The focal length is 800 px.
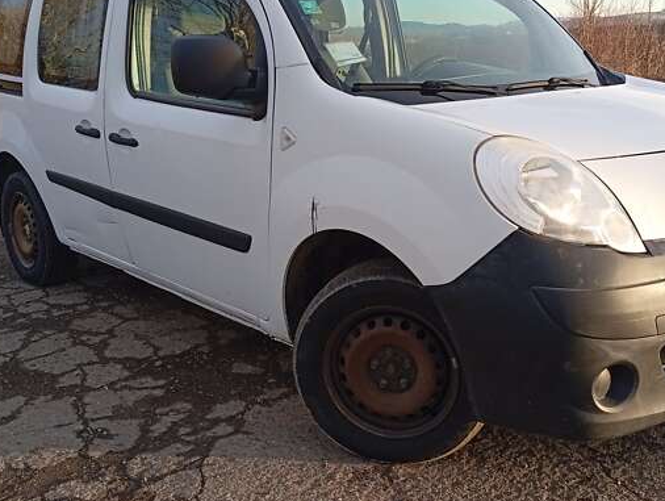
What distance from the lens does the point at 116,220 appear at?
3694 mm

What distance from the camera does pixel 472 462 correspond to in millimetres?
2588

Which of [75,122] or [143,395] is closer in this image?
[143,395]

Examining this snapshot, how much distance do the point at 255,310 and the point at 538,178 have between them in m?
1.27

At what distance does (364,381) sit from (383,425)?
0.50 feet

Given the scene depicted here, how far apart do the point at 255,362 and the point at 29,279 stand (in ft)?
6.35

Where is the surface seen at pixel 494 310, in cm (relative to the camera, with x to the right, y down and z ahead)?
(44, 16, 215)

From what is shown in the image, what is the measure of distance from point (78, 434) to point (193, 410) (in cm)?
41

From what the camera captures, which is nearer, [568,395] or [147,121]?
[568,395]

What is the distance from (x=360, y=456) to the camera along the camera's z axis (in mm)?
2642

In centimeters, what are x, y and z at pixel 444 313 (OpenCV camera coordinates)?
(32, 18, 225)

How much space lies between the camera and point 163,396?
3.21m

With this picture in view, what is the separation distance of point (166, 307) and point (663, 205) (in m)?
2.75

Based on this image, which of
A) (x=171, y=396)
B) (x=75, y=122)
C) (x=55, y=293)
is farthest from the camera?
(x=55, y=293)

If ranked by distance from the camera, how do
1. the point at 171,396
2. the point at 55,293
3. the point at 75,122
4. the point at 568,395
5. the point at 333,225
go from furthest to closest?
the point at 55,293
the point at 75,122
the point at 171,396
the point at 333,225
the point at 568,395

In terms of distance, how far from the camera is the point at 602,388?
7.10 ft

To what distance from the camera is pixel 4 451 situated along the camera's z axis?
283cm

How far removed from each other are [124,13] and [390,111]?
5.54ft

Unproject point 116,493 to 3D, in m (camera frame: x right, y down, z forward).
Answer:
(-0.66, 0.74, 2.53)

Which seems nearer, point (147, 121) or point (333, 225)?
point (333, 225)

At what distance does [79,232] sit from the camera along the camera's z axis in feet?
13.5

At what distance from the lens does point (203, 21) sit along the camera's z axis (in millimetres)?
3159

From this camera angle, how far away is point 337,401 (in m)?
2.64
